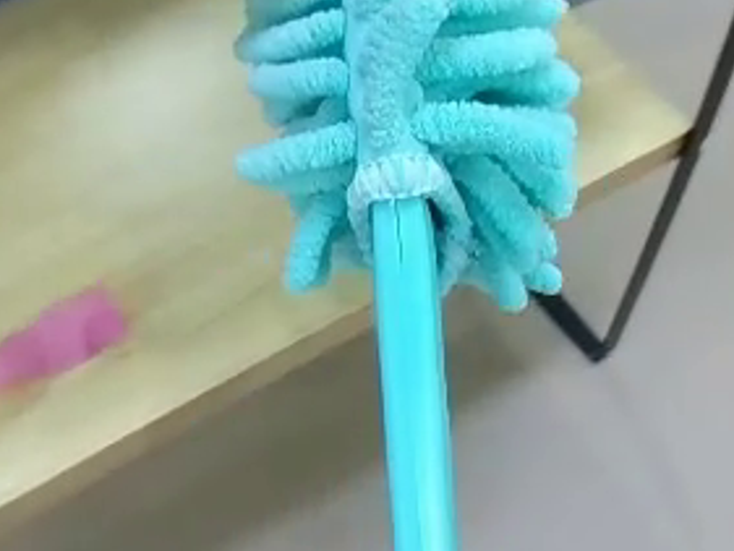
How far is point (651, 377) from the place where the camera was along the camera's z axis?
0.441 metres

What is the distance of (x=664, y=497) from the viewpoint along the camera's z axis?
1.335 feet

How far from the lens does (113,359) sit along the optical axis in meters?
0.259

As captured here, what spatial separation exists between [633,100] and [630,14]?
0.999ft

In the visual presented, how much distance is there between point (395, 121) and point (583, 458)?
30.7 centimetres

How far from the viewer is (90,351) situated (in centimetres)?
26.0

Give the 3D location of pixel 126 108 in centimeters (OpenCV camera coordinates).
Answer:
(-8.1, -5.8, 31.4)

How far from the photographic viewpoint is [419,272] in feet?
0.473

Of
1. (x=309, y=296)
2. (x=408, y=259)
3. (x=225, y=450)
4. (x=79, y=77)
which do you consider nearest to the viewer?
(x=408, y=259)

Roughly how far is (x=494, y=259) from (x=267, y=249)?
0.130m

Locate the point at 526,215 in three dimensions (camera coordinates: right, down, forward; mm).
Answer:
(26, -10, 155)

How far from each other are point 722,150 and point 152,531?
37.6 centimetres

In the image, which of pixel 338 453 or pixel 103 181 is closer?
pixel 103 181

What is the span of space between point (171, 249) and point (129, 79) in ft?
0.255

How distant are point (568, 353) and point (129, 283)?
0.244 m

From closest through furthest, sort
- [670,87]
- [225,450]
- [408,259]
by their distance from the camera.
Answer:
[408,259]
[225,450]
[670,87]

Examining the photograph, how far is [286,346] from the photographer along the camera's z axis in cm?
26.2

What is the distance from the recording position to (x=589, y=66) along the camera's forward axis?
12.87 inches

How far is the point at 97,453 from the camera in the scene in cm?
24.4

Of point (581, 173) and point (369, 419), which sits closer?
point (581, 173)

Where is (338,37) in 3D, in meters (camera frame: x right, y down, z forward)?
(-0.005, -0.039, 0.151)

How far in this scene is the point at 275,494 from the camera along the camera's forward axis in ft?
1.333
